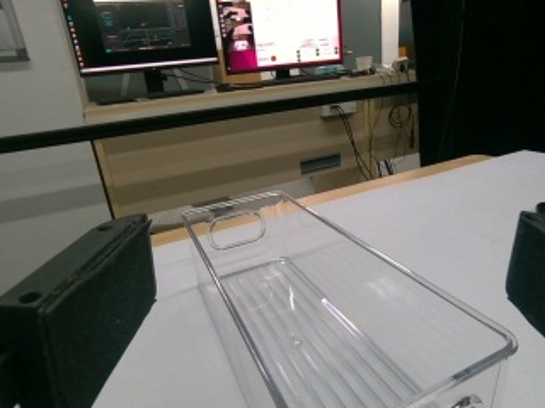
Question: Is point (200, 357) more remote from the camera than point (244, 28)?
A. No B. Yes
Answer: A

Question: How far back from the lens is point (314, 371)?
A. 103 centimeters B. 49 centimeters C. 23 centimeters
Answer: C

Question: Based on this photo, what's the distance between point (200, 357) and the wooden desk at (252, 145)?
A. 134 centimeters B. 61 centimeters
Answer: A

